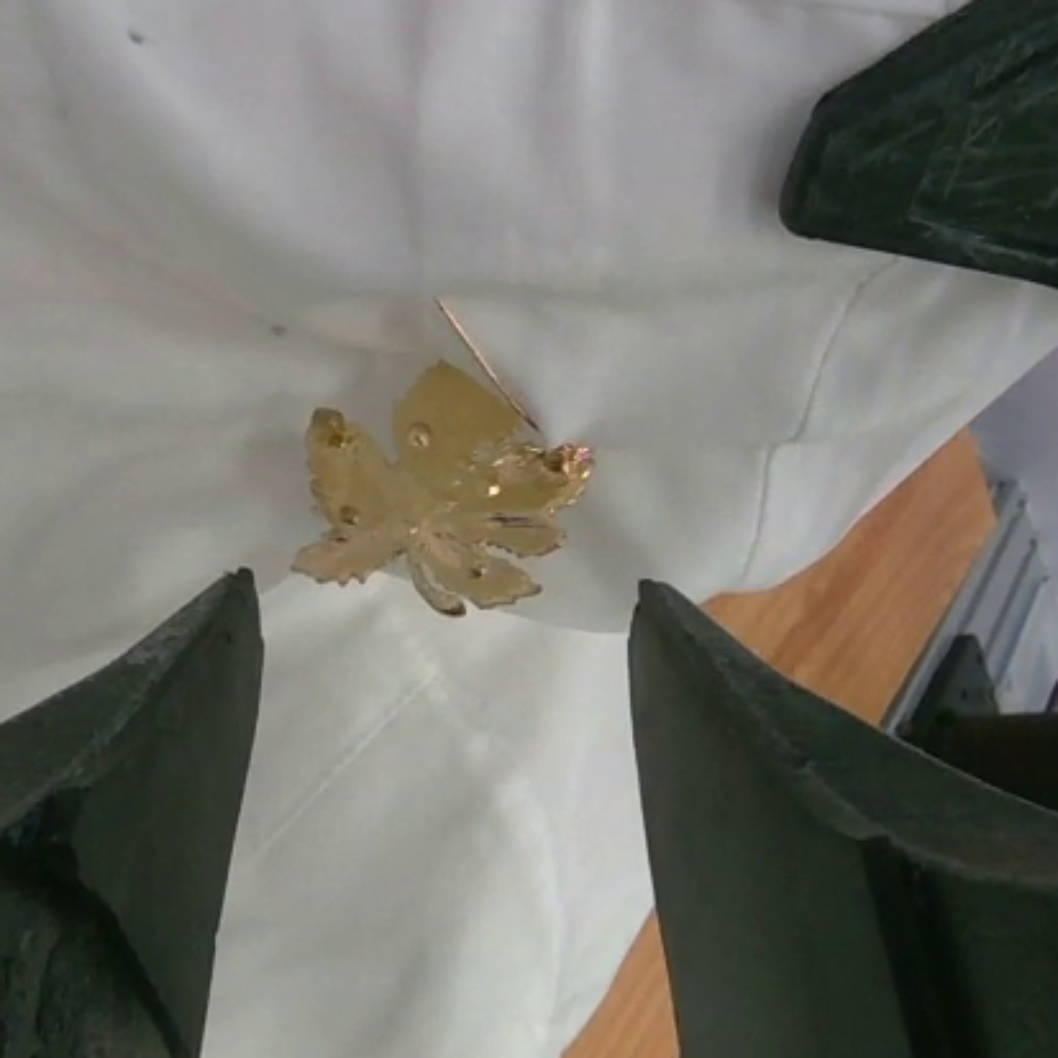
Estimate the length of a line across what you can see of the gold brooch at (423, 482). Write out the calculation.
Real size ≈ 3.8 cm
Opposite edges: (309, 452), (554, 517)
Size in pixels = √((554 − 309)² + (517 − 452)²) = 253 px
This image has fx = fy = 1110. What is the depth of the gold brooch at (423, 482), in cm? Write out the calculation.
Distance from the camera = focal length × real size / size in pixels = 1110 × 3.8 / 253 = 16.7 cm
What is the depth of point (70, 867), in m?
0.075
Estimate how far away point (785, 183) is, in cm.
11.2
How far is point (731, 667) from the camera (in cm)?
10.9
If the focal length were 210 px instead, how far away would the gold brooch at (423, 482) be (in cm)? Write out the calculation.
Distance from the camera = focal length × real size / size in pixels = 210 × 3.8 / 253 = 3.2 cm
